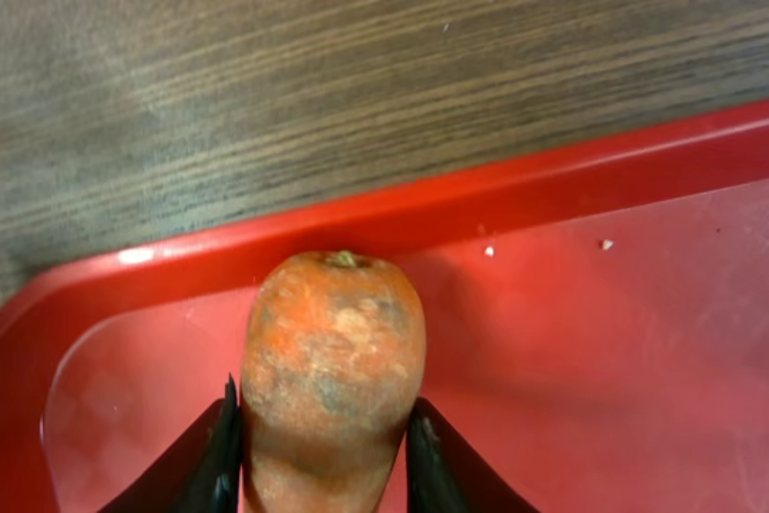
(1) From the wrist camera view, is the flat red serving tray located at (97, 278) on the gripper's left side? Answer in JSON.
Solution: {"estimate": true}
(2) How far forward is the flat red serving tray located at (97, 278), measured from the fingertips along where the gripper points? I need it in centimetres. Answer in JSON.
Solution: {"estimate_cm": 2.2}
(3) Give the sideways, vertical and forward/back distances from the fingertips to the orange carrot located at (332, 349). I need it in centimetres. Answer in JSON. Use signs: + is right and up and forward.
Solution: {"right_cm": 0.2, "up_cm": 2.1, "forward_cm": -0.4}
